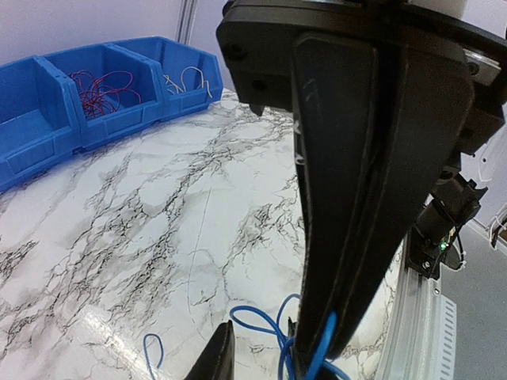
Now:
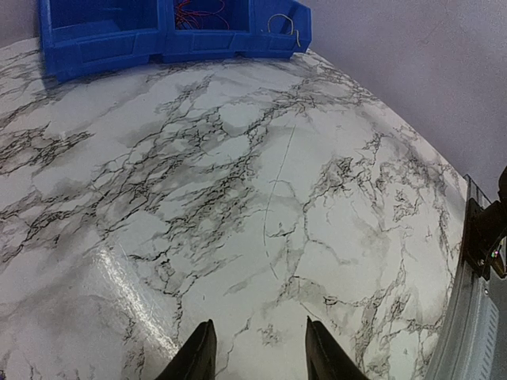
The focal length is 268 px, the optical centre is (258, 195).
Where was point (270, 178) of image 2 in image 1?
[189, 250]
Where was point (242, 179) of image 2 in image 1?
[164, 257]
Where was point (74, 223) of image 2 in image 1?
[39, 325]
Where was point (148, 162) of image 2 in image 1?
[85, 260]
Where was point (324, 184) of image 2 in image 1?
[242, 241]
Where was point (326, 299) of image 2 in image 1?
[253, 348]
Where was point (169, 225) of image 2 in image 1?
[111, 313]
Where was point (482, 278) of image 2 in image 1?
[430, 279]
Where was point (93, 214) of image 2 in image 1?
[52, 315]
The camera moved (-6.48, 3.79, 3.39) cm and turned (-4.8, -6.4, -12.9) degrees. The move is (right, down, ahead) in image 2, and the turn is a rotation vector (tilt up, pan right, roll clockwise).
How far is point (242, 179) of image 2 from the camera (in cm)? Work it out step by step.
Match in image 1: (164, 257)
Lens distortion: too large to triangulate
Depth by eye ≈ 25.0 cm
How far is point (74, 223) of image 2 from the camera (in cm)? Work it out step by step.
Match in image 1: (39, 325)
Lens distortion: too large to triangulate
Depth by eye ≈ 16.7 cm
